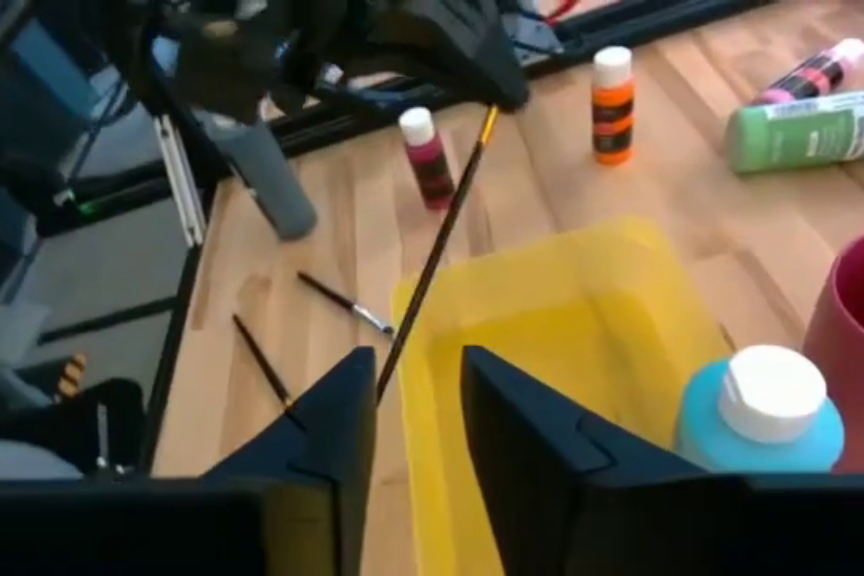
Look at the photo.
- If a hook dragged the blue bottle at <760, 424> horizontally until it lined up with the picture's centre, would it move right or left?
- left
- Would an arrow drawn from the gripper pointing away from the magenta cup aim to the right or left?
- left
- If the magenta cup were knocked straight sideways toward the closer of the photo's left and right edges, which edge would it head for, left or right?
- right
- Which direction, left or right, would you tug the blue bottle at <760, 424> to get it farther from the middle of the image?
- right
